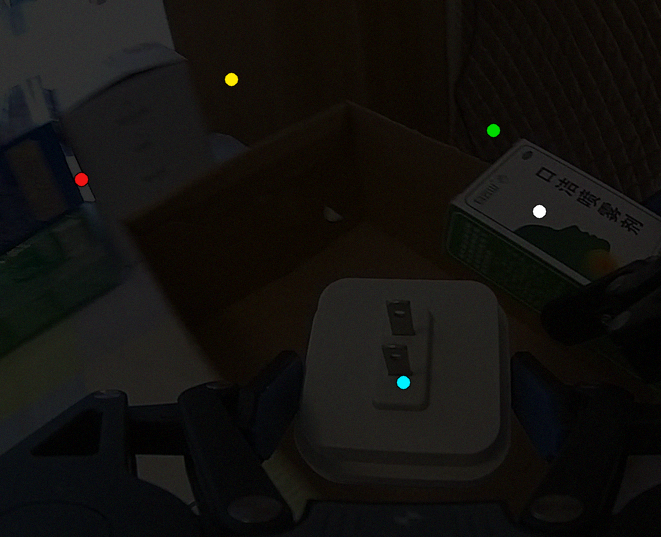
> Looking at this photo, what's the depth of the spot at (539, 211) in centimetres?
The depth is 18.0 cm.
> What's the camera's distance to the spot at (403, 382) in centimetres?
Estimated at 12.7 cm.
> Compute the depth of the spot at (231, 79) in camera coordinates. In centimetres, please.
I'd say 67.5 cm.
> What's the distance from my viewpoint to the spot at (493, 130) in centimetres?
It's 80.3 cm away.
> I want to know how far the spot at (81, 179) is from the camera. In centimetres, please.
Around 43.7 cm.
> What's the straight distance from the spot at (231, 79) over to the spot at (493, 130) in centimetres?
Just about 43.1 cm.
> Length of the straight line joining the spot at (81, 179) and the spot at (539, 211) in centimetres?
Somewhere around 40.9 cm.
